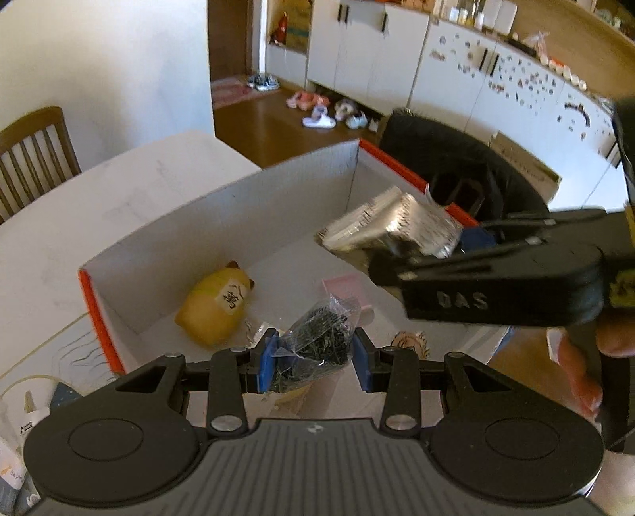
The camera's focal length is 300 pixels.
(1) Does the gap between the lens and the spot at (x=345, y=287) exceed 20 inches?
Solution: Nope
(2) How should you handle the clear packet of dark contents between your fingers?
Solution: Grip gently, without tearing the plastic.
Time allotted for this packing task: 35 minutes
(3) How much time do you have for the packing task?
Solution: 35 minutes
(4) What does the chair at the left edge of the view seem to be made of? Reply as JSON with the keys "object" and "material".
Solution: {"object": "chair", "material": "wood"}
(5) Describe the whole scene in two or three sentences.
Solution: You are looking over a white table in a home, with an open box that has a pale interior and red edges. Several small items are in view around it, including a yellow rounded object and shiny packaging, and a person's hand holds another gripper on the right. Behind the table are white cabinets and several pairs of shoes on a brown floor.
